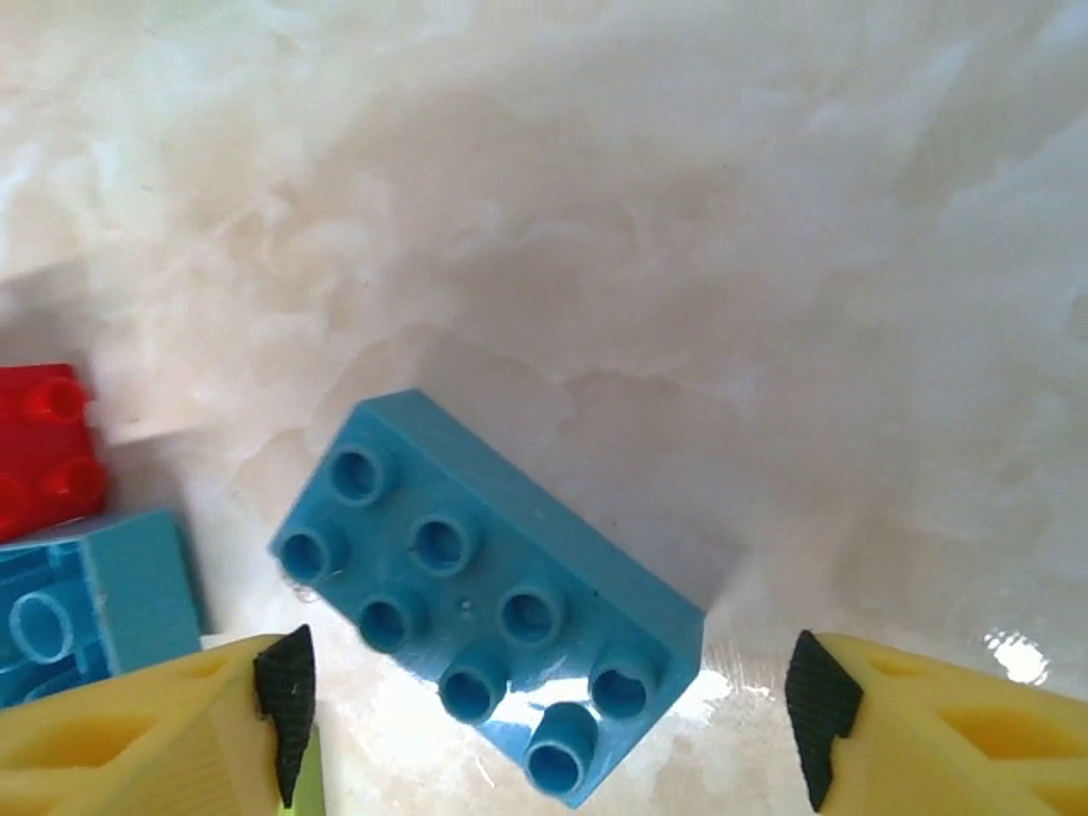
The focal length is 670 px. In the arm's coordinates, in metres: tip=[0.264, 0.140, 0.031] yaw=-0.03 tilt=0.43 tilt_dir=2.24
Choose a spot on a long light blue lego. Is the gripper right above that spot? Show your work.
Long light blue lego: pixel (549, 641)
Spot straight below the gripper: (559, 649)
Error right in the image ≈ 0.000 m
Error up in the image ≈ 0.003 m
Image right, in the arm's axes = (cos(yaw), sin(yaw)) = (cos(-0.03), sin(-0.03)) = (1.000, -0.030)
Image up, in the arm's axes = (-sin(yaw), cos(yaw)) = (0.030, 1.000)
Move = error right × image right + error up × image up = 0.000 × (1.000, -0.030) + 0.003 × (0.030, 1.000) = (0.000, 0.003) m
Goal = tip + move = (0.264, 0.140) + (0.000, 0.003) = (0.264, 0.143) m
Length of the move = √(0.000² + 0.003²) = 0.003 m
Lined up (within 0.02 m)? 0.003 < 0.02, so yes
